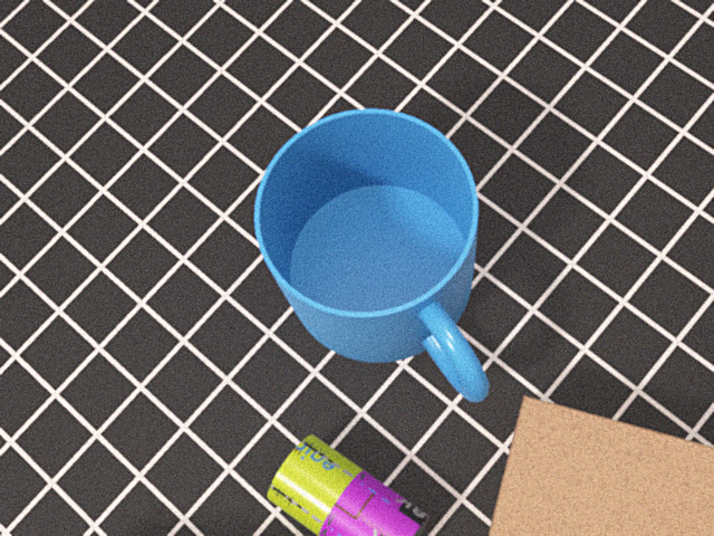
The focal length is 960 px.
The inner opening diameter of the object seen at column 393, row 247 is 3.4 inches.
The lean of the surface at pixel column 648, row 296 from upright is 90 deg.
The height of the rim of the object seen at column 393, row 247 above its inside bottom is 2.8 inches.
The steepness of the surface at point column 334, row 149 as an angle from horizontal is 90 deg.
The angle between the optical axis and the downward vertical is 20 deg.
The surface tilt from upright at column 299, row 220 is 2 deg.
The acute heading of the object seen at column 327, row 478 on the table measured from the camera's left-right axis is 35 deg.
